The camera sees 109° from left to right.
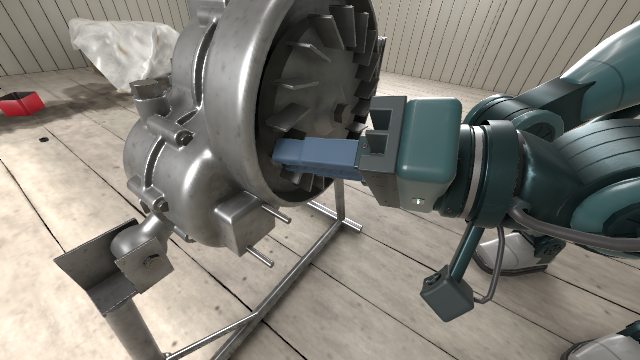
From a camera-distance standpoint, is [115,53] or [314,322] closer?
[314,322]

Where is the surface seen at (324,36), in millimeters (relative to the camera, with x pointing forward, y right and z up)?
(200, 4, 124)

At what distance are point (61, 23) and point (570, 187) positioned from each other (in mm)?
3113

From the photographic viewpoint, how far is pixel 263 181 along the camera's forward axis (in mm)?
204

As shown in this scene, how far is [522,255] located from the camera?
0.595 meters

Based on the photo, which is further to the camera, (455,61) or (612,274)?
(455,61)

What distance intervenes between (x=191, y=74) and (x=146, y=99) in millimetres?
52

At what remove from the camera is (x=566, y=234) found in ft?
0.371

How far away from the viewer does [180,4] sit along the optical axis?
8.175 feet

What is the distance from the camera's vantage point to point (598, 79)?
1.099 feet

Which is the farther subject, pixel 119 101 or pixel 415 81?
pixel 415 81

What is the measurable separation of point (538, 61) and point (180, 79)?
9.015 ft

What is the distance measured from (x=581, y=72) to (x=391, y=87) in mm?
1907

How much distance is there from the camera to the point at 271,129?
203 mm

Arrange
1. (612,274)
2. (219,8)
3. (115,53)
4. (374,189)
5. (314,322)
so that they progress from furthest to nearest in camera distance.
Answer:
(115,53) → (612,274) → (314,322) → (219,8) → (374,189)

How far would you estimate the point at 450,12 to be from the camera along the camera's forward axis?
2.110m

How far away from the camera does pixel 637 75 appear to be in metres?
0.319

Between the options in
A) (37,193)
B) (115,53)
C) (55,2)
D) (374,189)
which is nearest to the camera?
(374,189)

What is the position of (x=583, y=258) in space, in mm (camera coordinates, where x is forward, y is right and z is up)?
(684, 778, -232)

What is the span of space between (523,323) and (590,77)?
51.7cm

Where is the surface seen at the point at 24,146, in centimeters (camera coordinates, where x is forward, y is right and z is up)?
(99.8, -127.3, 14.4)

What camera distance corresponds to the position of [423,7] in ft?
7.220

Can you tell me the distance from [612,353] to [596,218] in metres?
0.602
